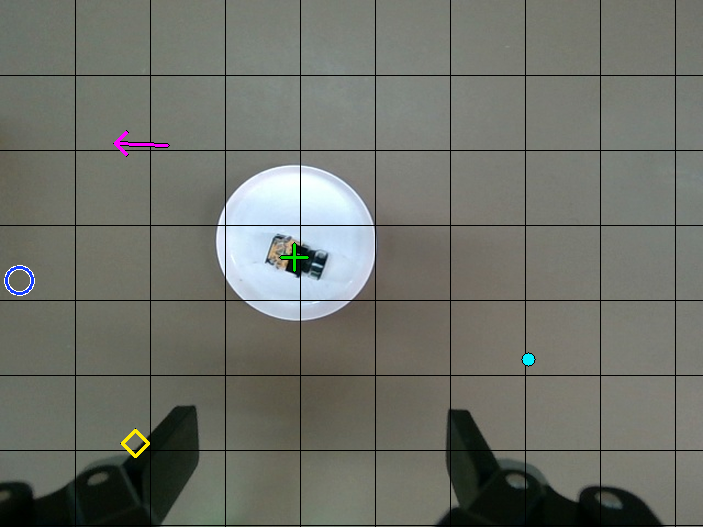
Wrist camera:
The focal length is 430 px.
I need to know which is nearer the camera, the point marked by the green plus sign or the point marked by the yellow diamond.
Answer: The point marked by the green plus sign.
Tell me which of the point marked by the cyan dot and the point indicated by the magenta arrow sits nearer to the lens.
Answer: The point indicated by the magenta arrow.
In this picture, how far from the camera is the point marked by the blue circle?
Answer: 50.6 cm.
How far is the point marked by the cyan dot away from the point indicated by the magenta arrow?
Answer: 57.0 cm.
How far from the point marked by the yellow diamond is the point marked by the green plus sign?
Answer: 34.5 cm.
